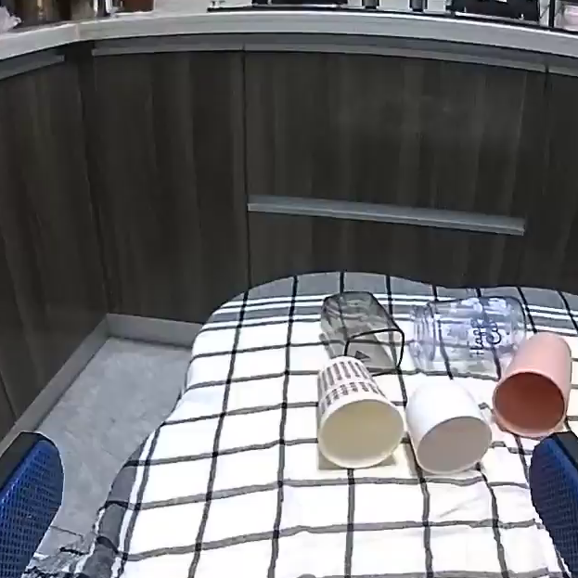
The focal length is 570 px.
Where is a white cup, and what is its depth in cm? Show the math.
Location: (449, 430)
Edge pixels: (409, 434), (481, 413)
Apparent size = sqrt((481 - 409)**2 + (434 - 413)**2) = 75 px
True size ~ 6.2 cm
Depth = focal length * true size / apparent size = 570 * 6.2 / 75 = 47.1 cm
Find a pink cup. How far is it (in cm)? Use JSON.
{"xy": [532, 397], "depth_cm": 51.4}
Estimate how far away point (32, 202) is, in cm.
106.0
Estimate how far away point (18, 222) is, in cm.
102.1
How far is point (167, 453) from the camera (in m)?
0.489
